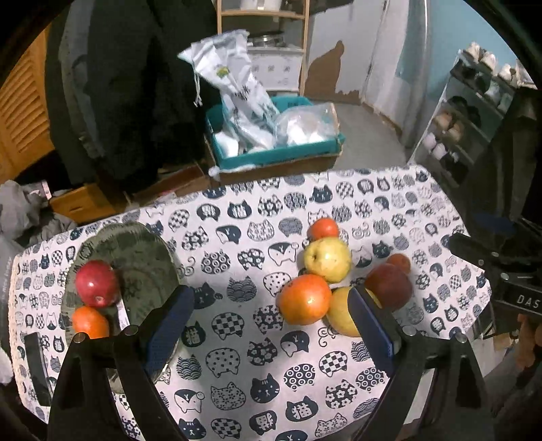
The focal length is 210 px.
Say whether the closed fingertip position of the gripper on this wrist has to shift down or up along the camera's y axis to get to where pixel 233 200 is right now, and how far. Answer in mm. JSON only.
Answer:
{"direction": "up", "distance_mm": 81}

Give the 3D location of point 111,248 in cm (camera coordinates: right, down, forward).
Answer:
(-27.6, 3.4, 28.4)

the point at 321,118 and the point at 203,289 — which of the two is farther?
the point at 321,118

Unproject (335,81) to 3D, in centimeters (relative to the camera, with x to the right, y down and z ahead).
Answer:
(55.1, -122.5, 134.8)

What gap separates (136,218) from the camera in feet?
1.021

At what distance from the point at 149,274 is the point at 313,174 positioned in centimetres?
33.3

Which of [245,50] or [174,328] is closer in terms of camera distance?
[174,328]

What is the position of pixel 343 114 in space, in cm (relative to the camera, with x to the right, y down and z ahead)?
(57.8, -88.8, 137.5)

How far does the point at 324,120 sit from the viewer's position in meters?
0.493

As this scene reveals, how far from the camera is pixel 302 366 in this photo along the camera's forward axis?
221 millimetres

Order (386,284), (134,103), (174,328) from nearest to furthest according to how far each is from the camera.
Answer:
(174,328), (386,284), (134,103)

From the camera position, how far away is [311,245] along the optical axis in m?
0.263

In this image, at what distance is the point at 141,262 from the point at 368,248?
0.381 meters

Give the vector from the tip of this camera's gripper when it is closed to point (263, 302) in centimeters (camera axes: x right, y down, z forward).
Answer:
(-0.8, 6.3, 13.4)

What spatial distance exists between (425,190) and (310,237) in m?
0.349

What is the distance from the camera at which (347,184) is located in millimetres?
382

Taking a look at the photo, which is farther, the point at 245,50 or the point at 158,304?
the point at 245,50

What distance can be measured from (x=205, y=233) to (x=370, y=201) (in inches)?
12.34

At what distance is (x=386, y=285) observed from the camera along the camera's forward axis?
240 mm

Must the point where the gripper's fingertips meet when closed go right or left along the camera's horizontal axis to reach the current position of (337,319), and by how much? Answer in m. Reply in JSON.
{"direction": "right", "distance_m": 0.082}

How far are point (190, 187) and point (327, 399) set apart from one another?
67.8cm

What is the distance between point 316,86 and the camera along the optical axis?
1.374m

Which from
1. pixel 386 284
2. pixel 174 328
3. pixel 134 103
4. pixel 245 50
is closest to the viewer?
pixel 174 328

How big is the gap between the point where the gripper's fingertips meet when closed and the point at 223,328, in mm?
144

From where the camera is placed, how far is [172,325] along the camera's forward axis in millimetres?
82

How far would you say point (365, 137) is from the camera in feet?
3.986

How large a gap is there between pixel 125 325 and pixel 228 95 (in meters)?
0.508
